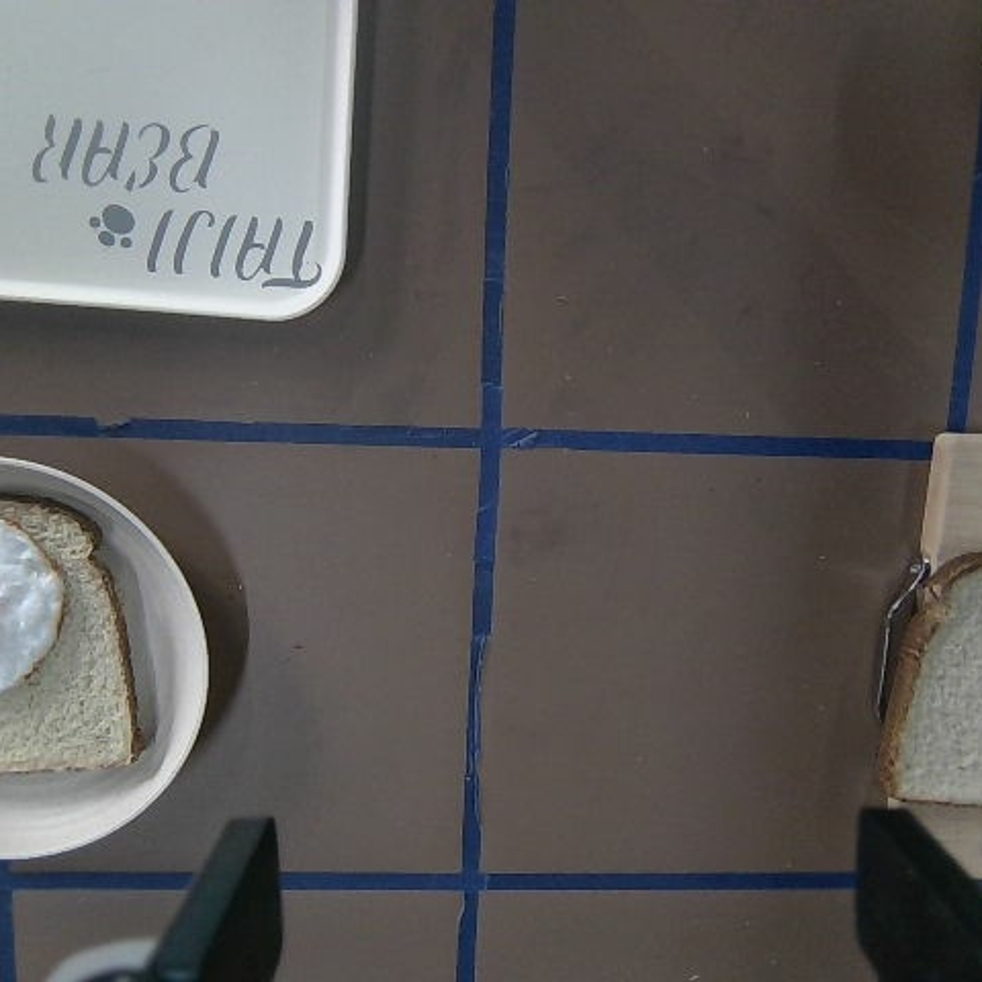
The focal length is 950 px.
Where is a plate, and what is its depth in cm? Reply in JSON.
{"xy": [11, 817], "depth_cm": 47.2}
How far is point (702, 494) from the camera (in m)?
0.478
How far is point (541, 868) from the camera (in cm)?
50.7
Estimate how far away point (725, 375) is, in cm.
46.9
